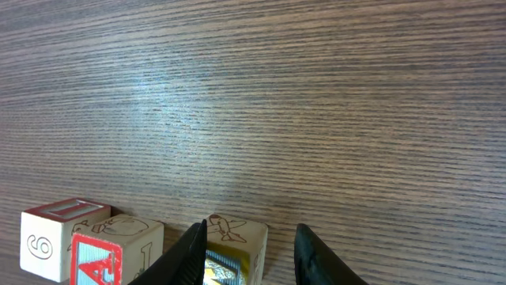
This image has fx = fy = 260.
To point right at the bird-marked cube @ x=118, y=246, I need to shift 2in left and 1in down.
